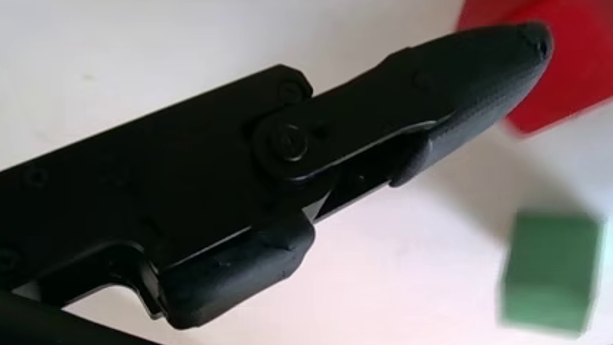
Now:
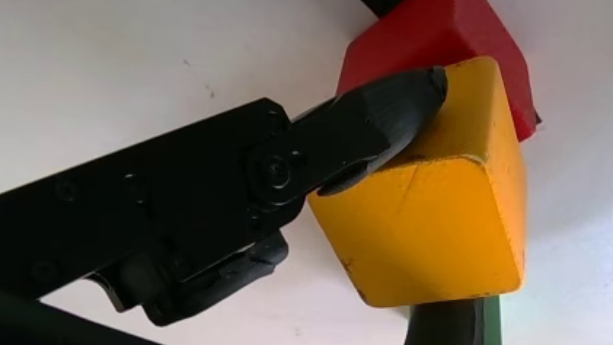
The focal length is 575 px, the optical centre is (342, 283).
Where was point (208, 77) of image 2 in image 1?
[337, 7]
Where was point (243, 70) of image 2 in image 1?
[370, 2]
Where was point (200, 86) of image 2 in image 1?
[329, 15]
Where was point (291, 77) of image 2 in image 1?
[414, 11]
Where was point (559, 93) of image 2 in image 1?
out of view
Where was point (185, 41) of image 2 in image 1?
out of view
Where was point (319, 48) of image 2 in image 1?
out of view
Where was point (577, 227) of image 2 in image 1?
out of view
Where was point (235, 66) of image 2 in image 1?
out of view
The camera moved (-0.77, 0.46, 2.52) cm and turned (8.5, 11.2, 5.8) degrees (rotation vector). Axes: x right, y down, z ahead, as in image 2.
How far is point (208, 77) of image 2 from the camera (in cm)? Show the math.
In image 1: (337, 7)
Lens distortion: small
Corrected for the turn = (337, 7) rotated by (-8.5, -11.2, -5.8) degrees = (203, 108)
Shift in y = 108 − 77 = 31 px
Pixels from centre = 108 − 283 = -175 px
Depth = (focal length × move down − pixels from centre × move ahead) / shift = (575 × 0.46 − (-175) × 2.52) / 31 = (264.5 − (-441)) / 31 = 705.5 / 31 = 22.8 cm
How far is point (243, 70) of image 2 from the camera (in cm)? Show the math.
In image 1: (370, 2)
Lens distortion: small
Corrected for the turn = (370, 2) rotated by (-8.5, -11.2, -5.8) degrees = (235, 102)
Shift in y = 102 − 70 = 32 px
Pixels from centre = 102 − 283 = -181 px
Depth = (focal length × move down − pixels from centre × move ahead) / shift = (575 × 0.46 − (-181) × 2.52) / 32 = (264.5 − (-456.12)) / 32 = 720.62 / 32 = 22.5 cm
